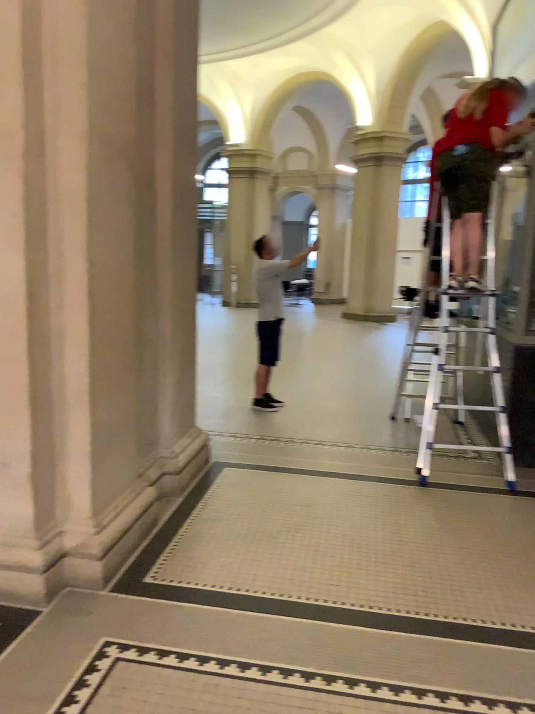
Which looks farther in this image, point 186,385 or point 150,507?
point 186,385

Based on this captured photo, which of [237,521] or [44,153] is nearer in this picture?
[44,153]

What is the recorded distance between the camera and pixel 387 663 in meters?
2.24

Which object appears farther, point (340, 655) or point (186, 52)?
point (186, 52)

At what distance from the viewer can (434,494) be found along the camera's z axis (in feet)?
12.8

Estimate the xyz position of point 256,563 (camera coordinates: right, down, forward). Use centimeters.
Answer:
(-6, 103, 294)

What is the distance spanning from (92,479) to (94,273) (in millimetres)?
956

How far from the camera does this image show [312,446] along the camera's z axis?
15.6 ft

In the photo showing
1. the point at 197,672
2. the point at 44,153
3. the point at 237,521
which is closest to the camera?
the point at 197,672

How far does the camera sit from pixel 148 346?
3502 millimetres

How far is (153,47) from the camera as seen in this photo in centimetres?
331

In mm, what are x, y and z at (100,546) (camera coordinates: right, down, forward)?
(-766, 872, 2695)

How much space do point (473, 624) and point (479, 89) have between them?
343cm

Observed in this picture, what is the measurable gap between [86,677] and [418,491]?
2.49 m

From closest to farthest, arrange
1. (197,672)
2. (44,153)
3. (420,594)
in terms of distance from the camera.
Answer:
(197,672)
(44,153)
(420,594)

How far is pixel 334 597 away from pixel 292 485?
1.34 metres

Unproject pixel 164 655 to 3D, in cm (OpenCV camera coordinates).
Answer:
(-40, 114, 225)

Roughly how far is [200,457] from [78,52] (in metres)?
2.59

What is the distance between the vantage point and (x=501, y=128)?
4051mm

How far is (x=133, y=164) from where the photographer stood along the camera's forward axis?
10.5ft

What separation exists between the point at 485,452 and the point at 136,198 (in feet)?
9.42

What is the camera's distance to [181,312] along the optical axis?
394 centimetres

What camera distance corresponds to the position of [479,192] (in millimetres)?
4207
